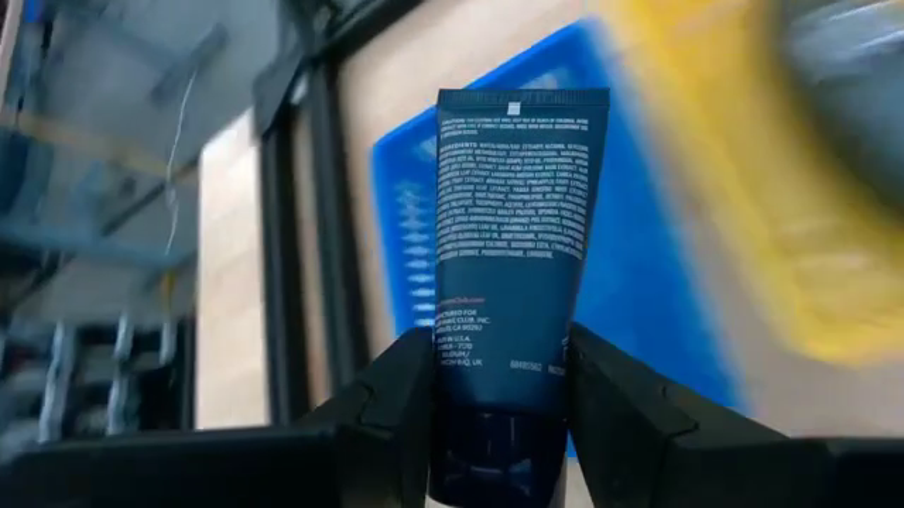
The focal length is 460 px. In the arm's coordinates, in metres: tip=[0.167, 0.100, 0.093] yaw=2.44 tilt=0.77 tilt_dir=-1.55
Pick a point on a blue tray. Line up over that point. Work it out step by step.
Blue tray: pixel (639, 304)
Spot straight below the gripper: (621, 344)
Offset right in the picture ~ 0.008 m
Offset up in the picture ~ 0.018 m
Picture right, in the arm's axes = (cos(yaw), sin(yaw)) = (cos(2.44), sin(2.44)) = (-0.764, 0.645)
Picture up, in the arm's axes = (-sin(yaw), cos(yaw)) = (-0.645, -0.764)
Move = offset right * picture right + offset up * picture up = 0.008 * (-0.764, 0.645) + 0.018 * (-0.645, -0.764) = (-0.018, -0.009) m
Target = tip + move = (0.167, 0.100) + (-0.018, -0.009) = (0.149, 0.091) m
Length of the move = sqrt((-0.018)**2 + (-0.009)**2) = 0.02012 m
Lined up before the move (within 0.02 m)? 0.02012 >= 0.02, so no
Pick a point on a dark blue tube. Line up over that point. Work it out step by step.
Dark blue tube: pixel (523, 136)
Spot straight below the gripper: (621, 344)
Offset right in the picture ~ 0.017 m (as if seen from straight overhead; perspective puts the point's pixel left of the landing spot)
Offset up in the picture ~ 0.038 m
Picture right, in the arm's axes = (cos(yaw), sin(yaw)) = (cos(2.44), sin(2.44)) = (-0.764, 0.645)
Picture up, in the arm's axes = (-sin(yaw), cos(yaw)) = (-0.645, -0.764)
Move = offset right * picture right + offset up * picture up = 0.017 * (-0.764, 0.645) + 0.038 * (-0.645, -0.764) = (-0.037, -0.018) m
Target = tip + move = (0.167, 0.100) + (-0.037, -0.018) = (0.130, 0.082) m
Length of the move = sqrt((-0.037)**2 + (-0.018)**2) = 0.041 m
Lined up before the move (within 0.02 m)? 0.041 >= 0.02, so no
